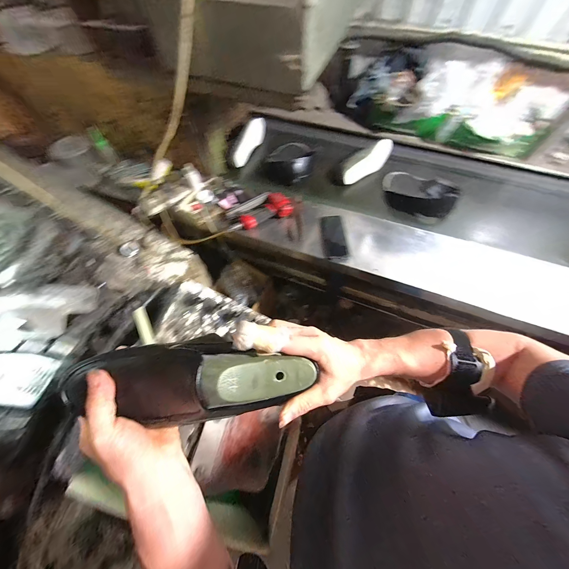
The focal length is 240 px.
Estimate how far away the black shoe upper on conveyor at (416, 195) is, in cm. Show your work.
Opposite edges: (382, 183), (458, 199)
Real size across the line of sight ≈ 30.4 cm
Size in pixels = √((458 - 382)² + (199 - 183)²) = 78 px
Distance = focal length · real size / size in pixels = 240 · 30.4 / 78 = 93.5 cm
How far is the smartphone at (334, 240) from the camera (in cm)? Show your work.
Opposite edges: (329, 215), (337, 259)
Real size across the line of sight ≈ 15.2 cm
Size in pixels = √((337 - 329)² + (259 - 215)²) = 45 px
Distance = focal length · real size / size in pixels = 240 · 15.2 / 45 = 81.1 cm
